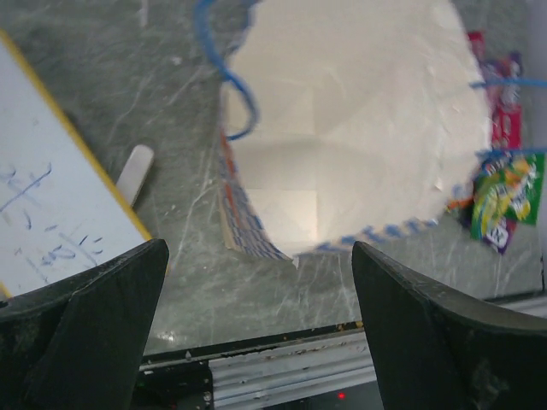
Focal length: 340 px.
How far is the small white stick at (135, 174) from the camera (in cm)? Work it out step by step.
Real span ≈ 3.2 cm
Edges: (123, 168), (146, 180)
Span in the image = √((146 - 123)² + (180 - 168)²) = 26 px
Depth = focal length · real span / span in the image = 340 · 3.2 / 26 = 41.8 cm
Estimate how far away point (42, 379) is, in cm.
7.2
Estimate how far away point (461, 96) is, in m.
0.347
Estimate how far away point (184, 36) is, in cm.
50.9
